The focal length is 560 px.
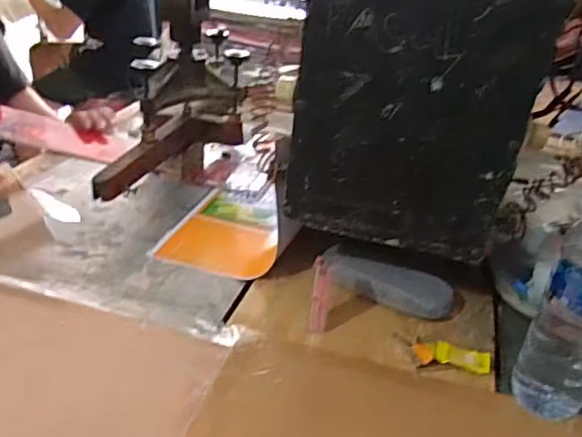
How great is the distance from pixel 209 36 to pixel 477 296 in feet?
1.936

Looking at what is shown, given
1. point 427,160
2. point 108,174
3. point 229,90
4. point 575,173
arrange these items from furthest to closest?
point 229,90
point 108,174
point 575,173
point 427,160

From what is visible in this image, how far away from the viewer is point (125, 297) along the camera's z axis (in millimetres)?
608

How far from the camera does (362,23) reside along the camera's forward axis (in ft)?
1.539

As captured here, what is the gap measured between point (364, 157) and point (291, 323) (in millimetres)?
202

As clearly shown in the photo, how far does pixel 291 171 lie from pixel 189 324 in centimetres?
18.9

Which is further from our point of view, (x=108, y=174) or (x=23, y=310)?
(x=108, y=174)

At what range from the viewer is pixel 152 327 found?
567 mm

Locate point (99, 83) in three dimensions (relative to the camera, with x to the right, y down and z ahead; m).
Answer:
(-0.723, -0.509, 2.175)

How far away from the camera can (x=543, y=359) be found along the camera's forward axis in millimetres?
488

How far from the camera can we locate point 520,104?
0.471 meters

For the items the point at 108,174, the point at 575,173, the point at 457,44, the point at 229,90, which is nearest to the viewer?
the point at 457,44

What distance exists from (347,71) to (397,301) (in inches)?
10.27

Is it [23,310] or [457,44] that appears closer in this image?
[457,44]

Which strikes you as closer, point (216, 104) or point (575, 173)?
point (575, 173)

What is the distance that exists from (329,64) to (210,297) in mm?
290

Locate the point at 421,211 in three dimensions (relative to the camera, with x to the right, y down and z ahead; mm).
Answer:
(121, -6, 521)

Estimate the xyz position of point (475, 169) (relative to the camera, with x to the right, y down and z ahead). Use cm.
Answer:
(16.2, -4.3, 49.6)

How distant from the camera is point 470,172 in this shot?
19.62 inches

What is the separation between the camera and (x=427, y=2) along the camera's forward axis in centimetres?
44.9

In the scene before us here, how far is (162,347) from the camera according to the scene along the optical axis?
21.24 inches

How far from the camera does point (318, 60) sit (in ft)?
1.604

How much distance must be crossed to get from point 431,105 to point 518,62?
0.074m
